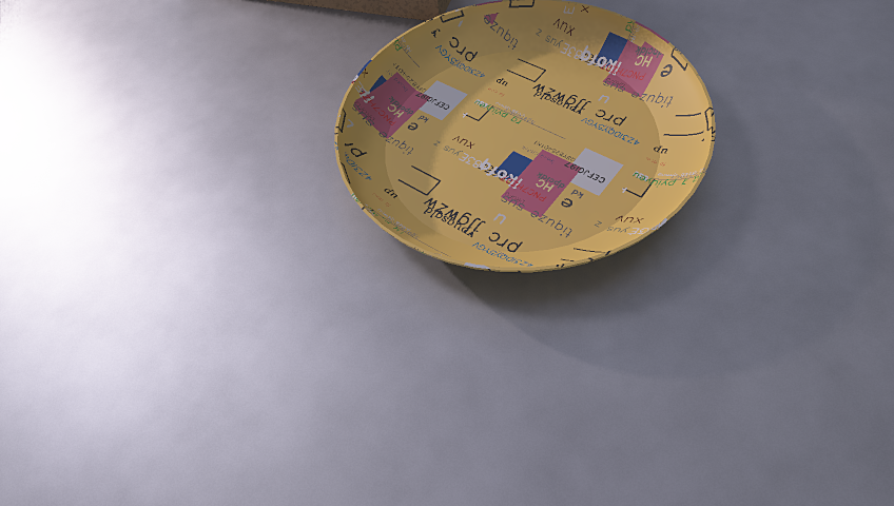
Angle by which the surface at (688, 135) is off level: 37°
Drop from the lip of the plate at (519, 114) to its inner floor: 2.4 centimeters
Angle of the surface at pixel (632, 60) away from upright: 56°
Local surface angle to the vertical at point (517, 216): 90°
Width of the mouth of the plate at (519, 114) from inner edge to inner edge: 23.5 centimeters
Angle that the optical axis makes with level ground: 55°
